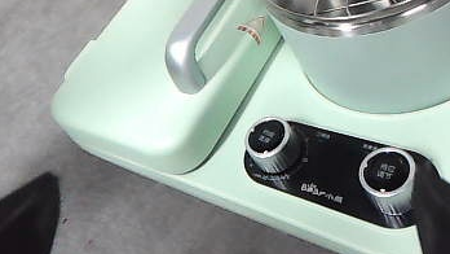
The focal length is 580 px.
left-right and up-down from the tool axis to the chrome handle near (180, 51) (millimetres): 39 left, 77 down
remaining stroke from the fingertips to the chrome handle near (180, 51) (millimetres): 278
